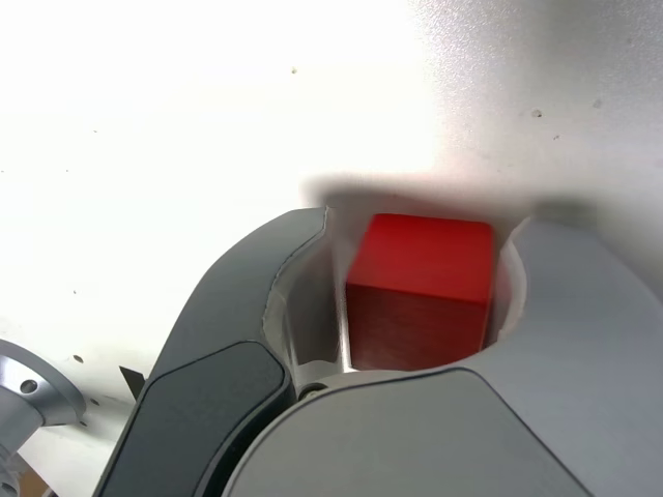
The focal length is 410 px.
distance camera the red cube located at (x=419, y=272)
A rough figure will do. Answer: 0.11 m
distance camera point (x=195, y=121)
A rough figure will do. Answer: 0.15 m
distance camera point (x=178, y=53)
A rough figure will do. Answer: 0.13 m
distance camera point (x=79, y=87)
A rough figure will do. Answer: 0.15 m
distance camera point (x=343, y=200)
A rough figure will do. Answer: 0.15 m
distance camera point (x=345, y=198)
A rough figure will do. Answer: 0.15 m
